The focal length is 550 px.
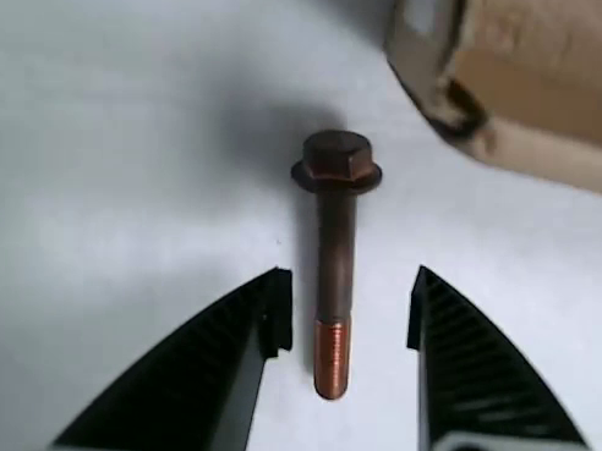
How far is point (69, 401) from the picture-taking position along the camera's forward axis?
0.176 meters

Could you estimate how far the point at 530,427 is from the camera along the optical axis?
3.28 inches

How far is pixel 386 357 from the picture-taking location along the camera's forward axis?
16.9 centimetres

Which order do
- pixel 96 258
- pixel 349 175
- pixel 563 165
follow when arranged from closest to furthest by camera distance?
1. pixel 563 165
2. pixel 349 175
3. pixel 96 258

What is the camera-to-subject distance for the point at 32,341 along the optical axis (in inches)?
6.61

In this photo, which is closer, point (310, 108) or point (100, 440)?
point (100, 440)

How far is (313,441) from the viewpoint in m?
0.181

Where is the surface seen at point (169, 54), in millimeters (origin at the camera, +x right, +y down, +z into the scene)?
(-33, -43, 139)

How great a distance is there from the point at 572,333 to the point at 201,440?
12.7 cm

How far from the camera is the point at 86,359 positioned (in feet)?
0.558

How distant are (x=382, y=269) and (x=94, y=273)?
0.082m

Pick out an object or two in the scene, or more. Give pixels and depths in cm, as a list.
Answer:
- copper bolt (335, 243): 14.0 cm

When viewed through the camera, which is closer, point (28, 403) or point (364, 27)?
point (364, 27)

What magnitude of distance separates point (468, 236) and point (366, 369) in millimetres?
52

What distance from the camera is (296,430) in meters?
0.179

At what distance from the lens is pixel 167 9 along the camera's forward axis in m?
0.135

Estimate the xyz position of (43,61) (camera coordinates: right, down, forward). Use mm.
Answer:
(-64, -41, 140)

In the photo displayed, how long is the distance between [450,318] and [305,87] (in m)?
0.068
